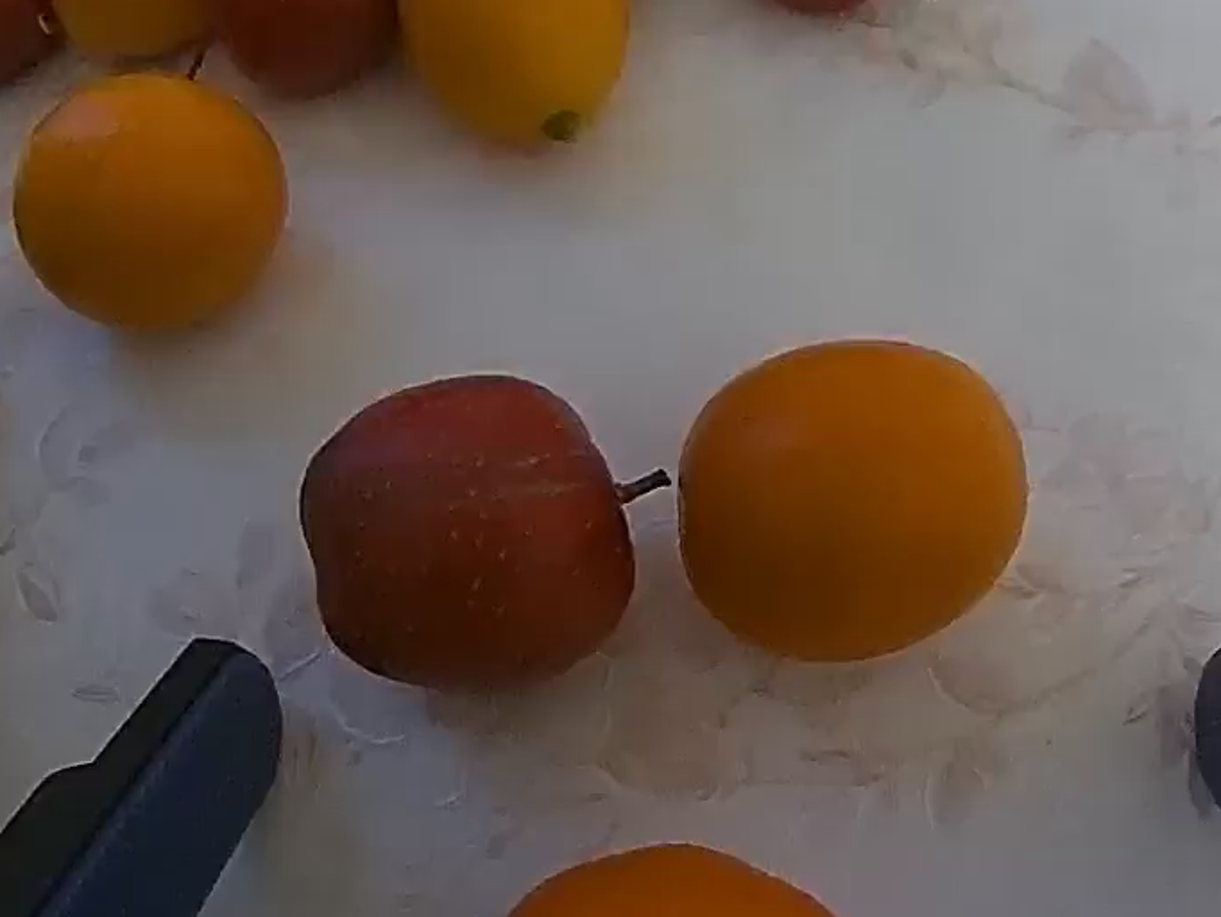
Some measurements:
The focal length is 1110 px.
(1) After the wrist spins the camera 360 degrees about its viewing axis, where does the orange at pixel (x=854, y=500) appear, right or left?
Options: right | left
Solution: right
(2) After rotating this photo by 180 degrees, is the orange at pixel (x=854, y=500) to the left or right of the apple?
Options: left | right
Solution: left
